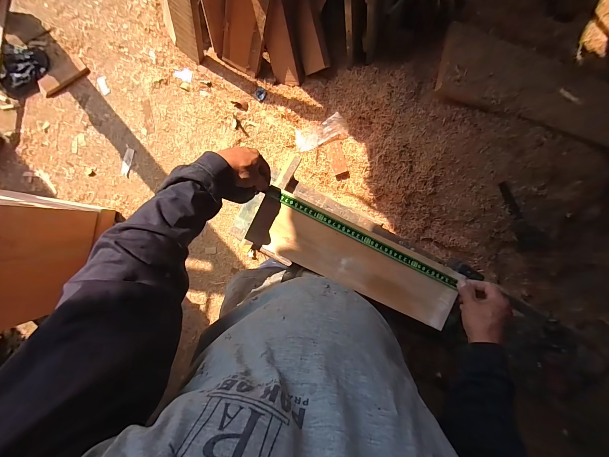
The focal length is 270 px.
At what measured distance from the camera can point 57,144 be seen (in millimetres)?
1317

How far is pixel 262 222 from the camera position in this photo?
1.658 feet

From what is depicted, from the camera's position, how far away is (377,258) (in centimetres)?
51.4

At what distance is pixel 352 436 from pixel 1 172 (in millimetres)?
1912

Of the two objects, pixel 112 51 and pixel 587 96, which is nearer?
pixel 587 96

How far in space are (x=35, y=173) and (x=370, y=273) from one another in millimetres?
1677

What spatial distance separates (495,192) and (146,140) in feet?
5.150

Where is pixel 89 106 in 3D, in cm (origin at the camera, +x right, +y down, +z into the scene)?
(-105.5, -59.9, 132.6)

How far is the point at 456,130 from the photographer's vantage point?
1.029m

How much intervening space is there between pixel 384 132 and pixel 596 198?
3.064 ft

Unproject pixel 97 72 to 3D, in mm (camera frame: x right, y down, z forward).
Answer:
(-1014, -768, 1328)

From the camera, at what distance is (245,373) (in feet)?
0.811

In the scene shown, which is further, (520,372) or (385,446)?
(520,372)

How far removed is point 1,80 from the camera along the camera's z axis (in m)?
1.237

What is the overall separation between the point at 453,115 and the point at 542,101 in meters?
0.426

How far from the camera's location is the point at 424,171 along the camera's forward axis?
1072 millimetres

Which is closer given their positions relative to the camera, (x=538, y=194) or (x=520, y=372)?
(x=520, y=372)

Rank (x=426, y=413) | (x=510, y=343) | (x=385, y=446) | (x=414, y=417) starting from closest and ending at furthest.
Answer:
1. (x=385, y=446)
2. (x=414, y=417)
3. (x=426, y=413)
4. (x=510, y=343)

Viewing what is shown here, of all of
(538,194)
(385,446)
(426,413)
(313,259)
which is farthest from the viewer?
(538,194)

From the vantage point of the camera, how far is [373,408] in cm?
23.0

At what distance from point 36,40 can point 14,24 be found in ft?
0.329

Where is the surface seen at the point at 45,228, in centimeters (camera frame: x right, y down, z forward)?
(-90.1, 0.1, 94.3)

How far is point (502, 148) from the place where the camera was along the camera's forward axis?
1.030 meters
